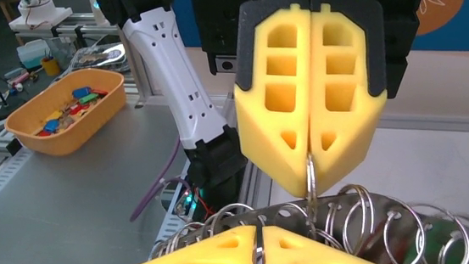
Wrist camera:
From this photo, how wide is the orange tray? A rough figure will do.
About 25 cm
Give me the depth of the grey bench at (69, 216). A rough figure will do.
About 57 cm
